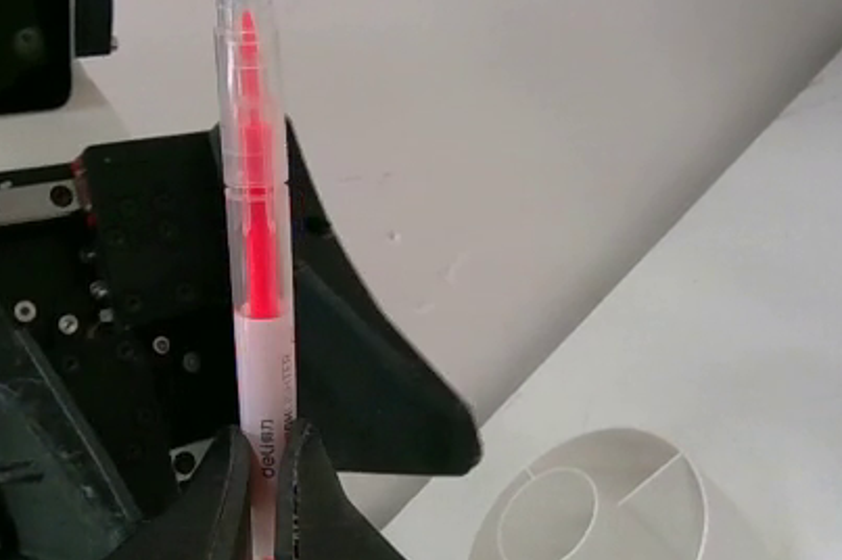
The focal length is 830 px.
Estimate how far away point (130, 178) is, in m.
0.221
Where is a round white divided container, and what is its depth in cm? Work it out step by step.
Position in the image: (615, 517)
Edges: (494, 505), (759, 539)
Apparent size = √((759 − 494)² + (539 − 505)²) = 267 px
Physical size ≈ 13.3 cm
Depth = focal length × physical size ÷ apparent size = 830 × 13.3 ÷ 267 = 41.3 cm
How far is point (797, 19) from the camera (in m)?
0.699
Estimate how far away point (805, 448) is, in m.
0.474
